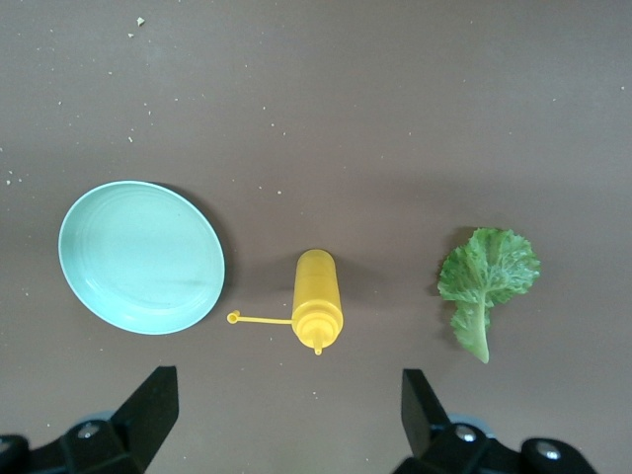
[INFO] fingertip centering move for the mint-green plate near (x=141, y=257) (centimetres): left: 20.7 and up: 0.0
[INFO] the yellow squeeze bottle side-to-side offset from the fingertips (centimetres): right: 1.3
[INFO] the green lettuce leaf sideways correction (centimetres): right: 21.9
